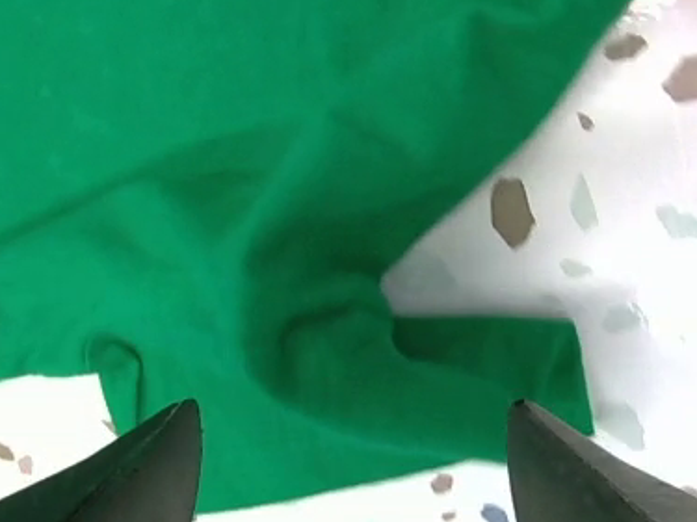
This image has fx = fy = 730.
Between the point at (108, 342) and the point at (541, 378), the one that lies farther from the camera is the point at (108, 342).
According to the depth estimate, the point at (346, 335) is 182 millimetres from the camera.
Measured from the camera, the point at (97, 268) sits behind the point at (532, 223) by 33 millimetres.
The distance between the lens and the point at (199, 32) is 234 millimetres.
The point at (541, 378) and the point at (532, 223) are 46 millimetres apart.
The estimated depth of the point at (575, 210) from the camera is 213 millimetres.
